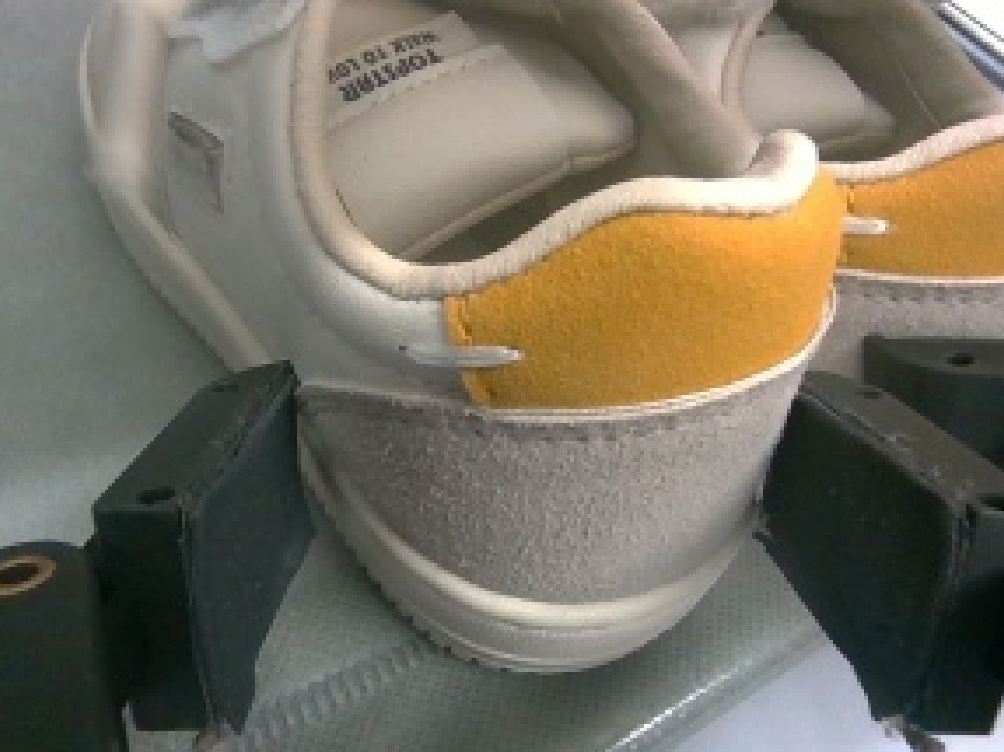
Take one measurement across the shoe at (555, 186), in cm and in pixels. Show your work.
Real size ≈ 5.6 cm
Edges: (302, 377), (693, 83)
Apparent size = √((693 − 302)² + (377 − 83)²) = 489 px
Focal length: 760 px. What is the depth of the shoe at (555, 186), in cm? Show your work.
Distance from the camera = focal length × real size / apparent size = 760 × 5.6 / 489 = 8.7 cm
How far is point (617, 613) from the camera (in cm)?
9.9
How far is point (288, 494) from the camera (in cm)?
8.9
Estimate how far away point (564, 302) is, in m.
0.066
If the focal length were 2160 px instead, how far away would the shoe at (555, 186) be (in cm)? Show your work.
Distance from the camera = focal length × real size / apparent size = 2160 × 5.6 / 489 = 24.7 cm
